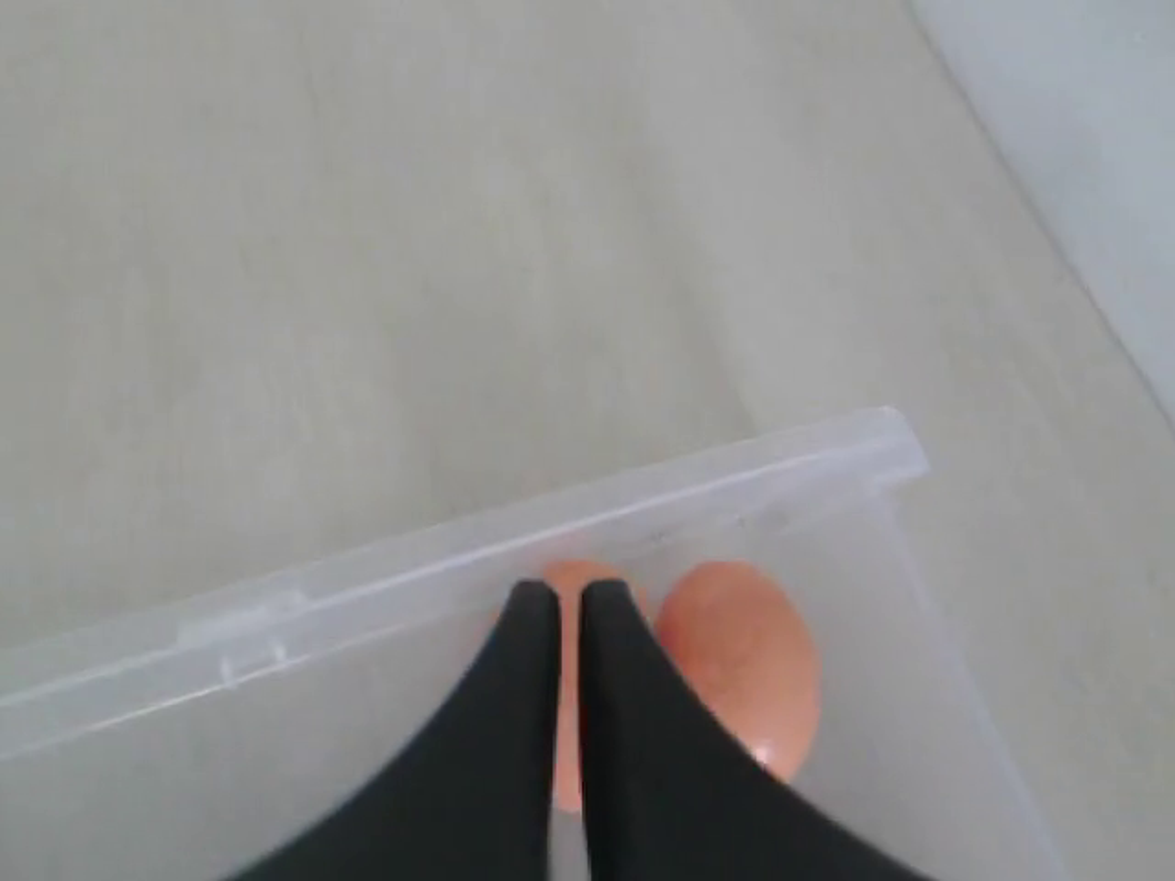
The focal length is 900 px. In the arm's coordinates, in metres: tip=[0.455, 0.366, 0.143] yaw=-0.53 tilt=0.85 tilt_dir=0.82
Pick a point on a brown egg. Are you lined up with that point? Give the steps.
Brown egg: pixel (740, 643)
Going straight down, the gripper lands at: (436, 752)
Offset right in the picture ~ 0.067 m
Offset up in the picture ~ 0.023 m
Picture right, in the arm's axes = (cos(yaw), sin(yaw)) = (cos(-0.53), sin(-0.53)) = (0.863, -0.506)
Picture up, in the arm's axes = (-sin(yaw), cos(yaw)) = (0.506, 0.863)
Move = offset right * picture right + offset up * picture up = 0.067 * (0.863, -0.506) + 0.023 * (0.506, 0.863) = (0.069, -0.014) m
New position = tip + move = (0.455, 0.366) + (0.069, -0.014) = (0.524, 0.352) m
Length of the move = sqrt(0.069**2 + (-0.014)**2) = 0.070 m
Lined up (within 0.02 m)? 0.070 >= 0.02, so no
